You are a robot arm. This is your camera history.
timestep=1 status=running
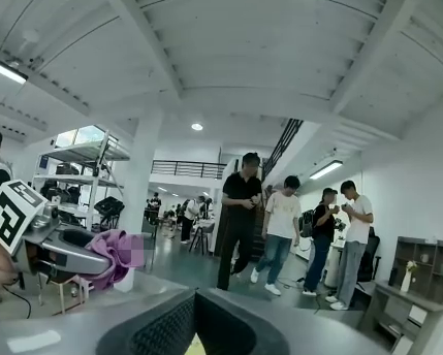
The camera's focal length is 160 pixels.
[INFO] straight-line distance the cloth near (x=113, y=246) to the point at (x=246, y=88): 2.29m
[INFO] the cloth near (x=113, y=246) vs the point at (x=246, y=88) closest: the cloth near (x=113, y=246)
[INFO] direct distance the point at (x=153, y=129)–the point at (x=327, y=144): 3.05m
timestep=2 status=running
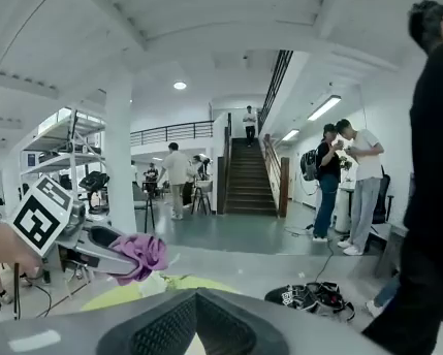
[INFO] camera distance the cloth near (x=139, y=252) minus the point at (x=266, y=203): -3.46m
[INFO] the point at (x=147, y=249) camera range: 0.21m
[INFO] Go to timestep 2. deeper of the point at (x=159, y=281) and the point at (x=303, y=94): the point at (x=303, y=94)
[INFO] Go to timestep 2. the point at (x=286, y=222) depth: 2.85m
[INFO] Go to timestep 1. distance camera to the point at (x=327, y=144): 2.82m
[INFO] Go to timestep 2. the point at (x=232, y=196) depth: 3.85m
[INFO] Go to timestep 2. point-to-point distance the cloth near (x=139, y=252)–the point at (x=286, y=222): 3.08m
